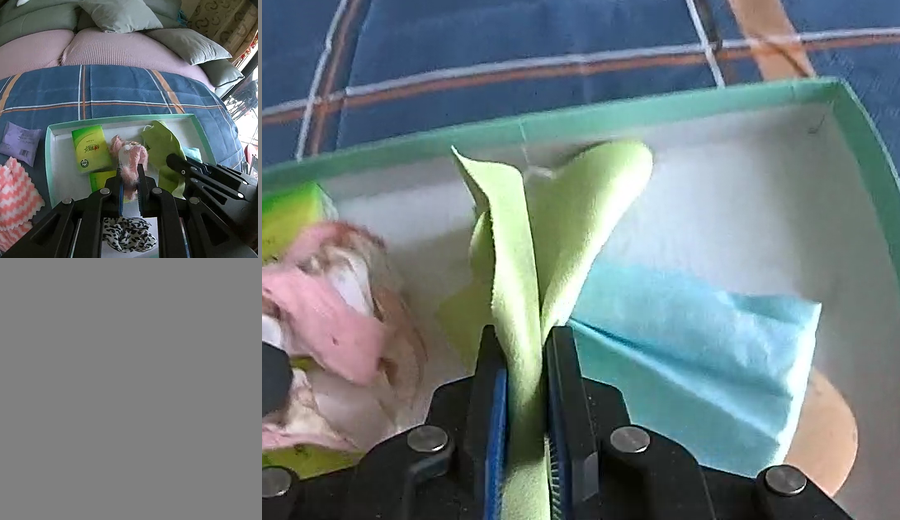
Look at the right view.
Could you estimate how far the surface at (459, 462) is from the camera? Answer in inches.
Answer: 3.1 inches.
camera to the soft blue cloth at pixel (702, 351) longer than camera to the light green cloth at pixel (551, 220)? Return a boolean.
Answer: False
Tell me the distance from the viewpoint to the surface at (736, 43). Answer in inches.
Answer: 8.2 inches.
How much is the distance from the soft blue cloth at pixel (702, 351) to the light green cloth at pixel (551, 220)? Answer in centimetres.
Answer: 5.8 centimetres.
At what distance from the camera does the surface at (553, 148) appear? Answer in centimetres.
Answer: 18.2 centimetres.
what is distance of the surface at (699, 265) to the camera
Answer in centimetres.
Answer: 17.2 centimetres.
